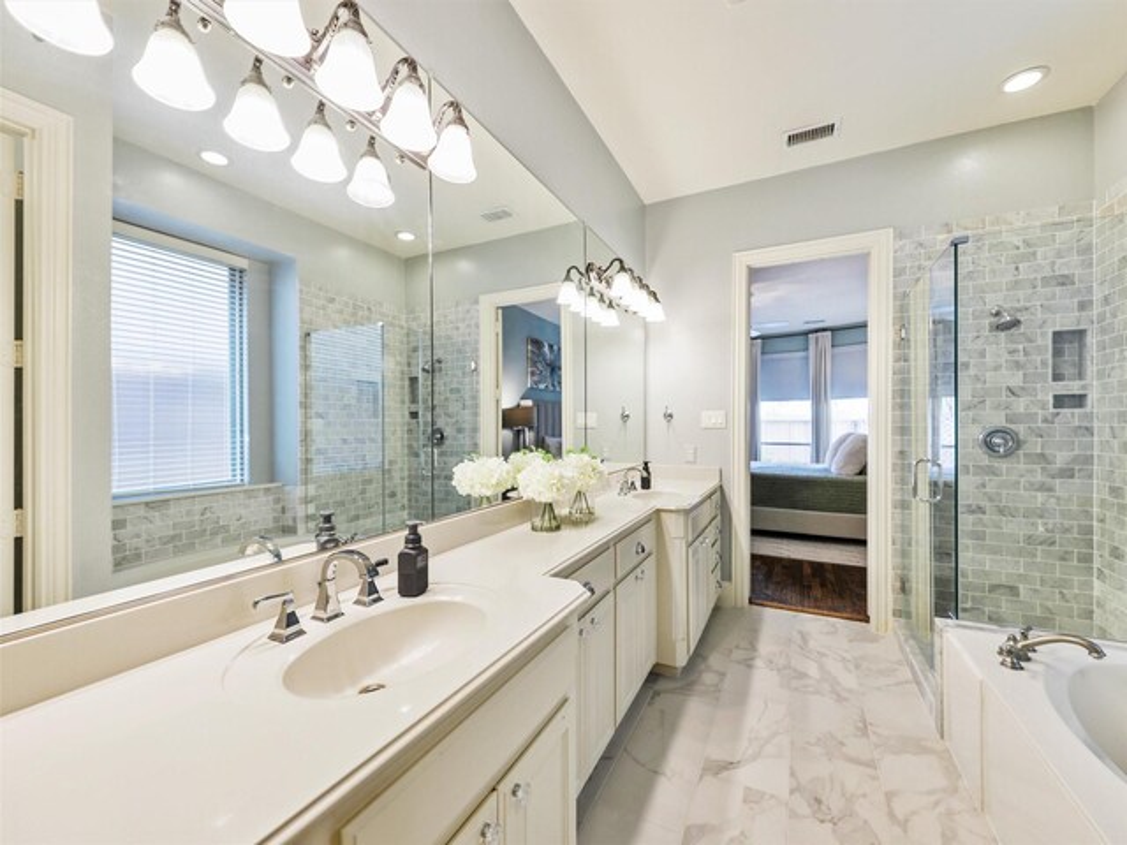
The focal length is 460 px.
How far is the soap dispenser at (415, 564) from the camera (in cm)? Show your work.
Edges: (413, 521), (413, 598)
Actual size ≈ 17.4 cm
Size in pixels = 598 − 521 = 77 px
Depth = focal length × actual size / size in pixels = 460 × 17.4 / 77 = 103.9 cm
